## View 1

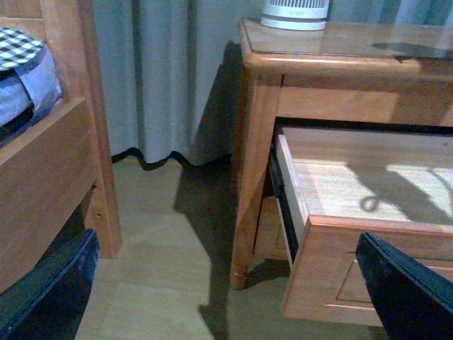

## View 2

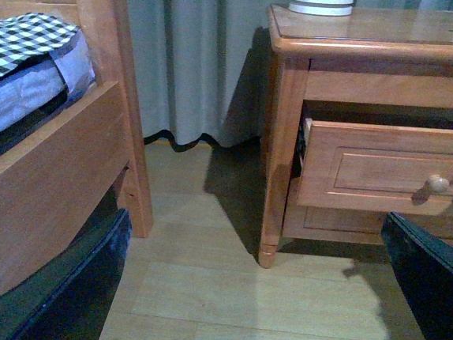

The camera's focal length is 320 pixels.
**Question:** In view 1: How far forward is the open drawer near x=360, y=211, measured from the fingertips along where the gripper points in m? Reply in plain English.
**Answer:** Along where the gripper points, the separation between its tips and the open drawer near x=360, y=211 is 0.215 m.

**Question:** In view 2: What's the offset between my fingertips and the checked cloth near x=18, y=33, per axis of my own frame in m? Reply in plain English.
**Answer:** The gripper-frame move from the fingertips to the checked cloth near x=18, y=33 is 0.257 m to the left, 0.010 m up and 0.318 m forward.

